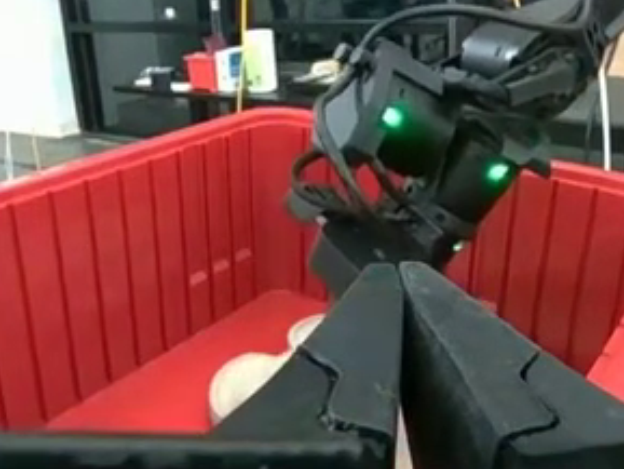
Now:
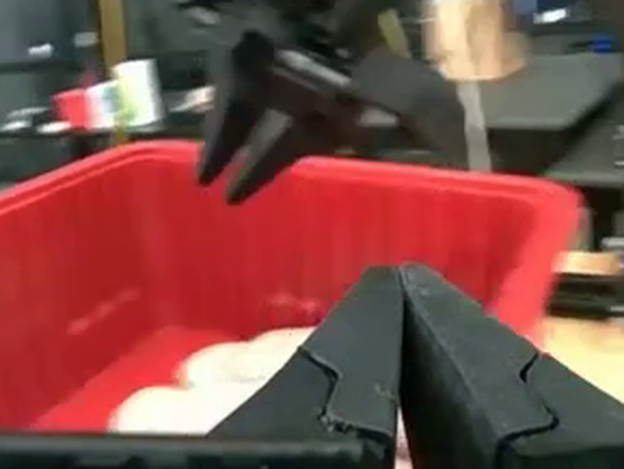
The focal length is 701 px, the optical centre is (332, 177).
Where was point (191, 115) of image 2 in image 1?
[310, 86]
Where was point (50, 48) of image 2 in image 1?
[177, 12]
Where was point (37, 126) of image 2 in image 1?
[164, 84]
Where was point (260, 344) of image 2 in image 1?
hidden
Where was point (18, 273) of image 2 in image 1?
[142, 222]
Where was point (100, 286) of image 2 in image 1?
[215, 243]
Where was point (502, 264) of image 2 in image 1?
out of view
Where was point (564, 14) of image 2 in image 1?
out of view
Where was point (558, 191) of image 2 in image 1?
out of view
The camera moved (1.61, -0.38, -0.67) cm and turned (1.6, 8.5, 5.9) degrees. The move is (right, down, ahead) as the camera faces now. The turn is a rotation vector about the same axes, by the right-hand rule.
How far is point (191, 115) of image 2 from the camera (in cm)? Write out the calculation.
In image 1: (310, 86)
Lens distortion: small
With the camera's turn undone = (310, 86) rotated by (-1.6, -8.5, -5.9) degrees = (197, 113)
Shift in x = 197 - 191 = 6 px, too small to triangulate
Depth ≈ 249.6 cm
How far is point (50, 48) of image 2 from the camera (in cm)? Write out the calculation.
In image 1: (177, 12)
Lens distortion: small
With the camera's turn undone = (177, 12) rotated by (-1.6, -8.5, -5.9) degrees = (49, 48)
Shift in x = 49 - 50 = -1 px, too small to triangulate
Depth ≈ 453.4 cm
